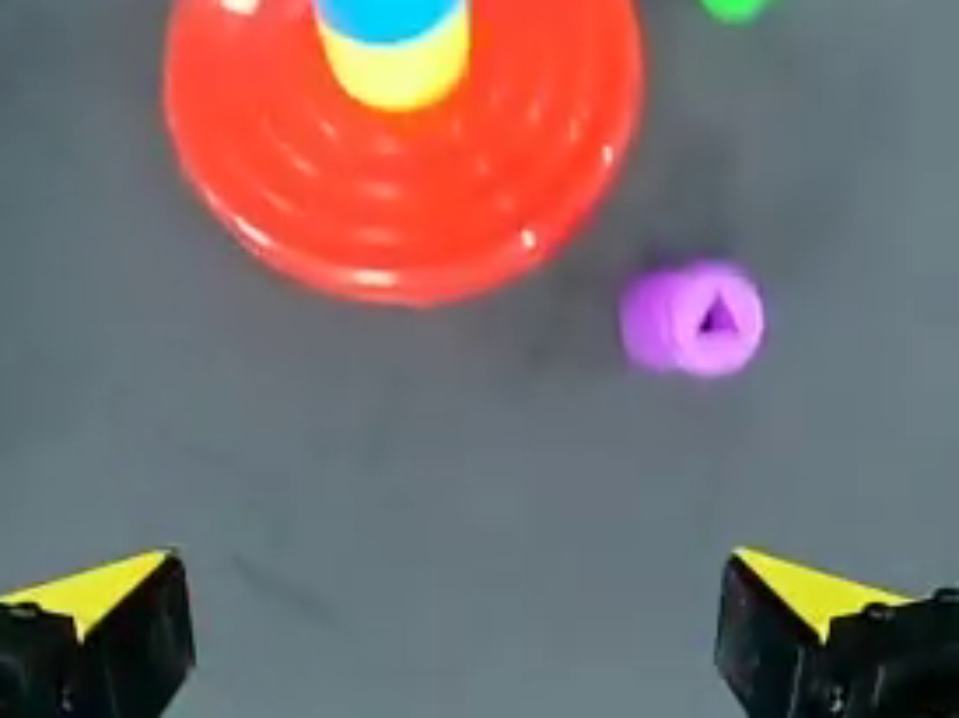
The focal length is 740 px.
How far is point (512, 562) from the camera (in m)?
0.260
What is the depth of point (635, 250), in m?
0.265
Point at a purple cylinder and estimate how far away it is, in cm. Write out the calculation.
Location: (698, 313)
Opposite edges: (693, 267), (693, 373)
Size in the image = 373 - 267 = 106 px
Physical size ≈ 3.1 cm
Depth = focal length × physical size / size in the image = 740 × 3.1 / 106 = 21.6 cm
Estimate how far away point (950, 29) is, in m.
0.274
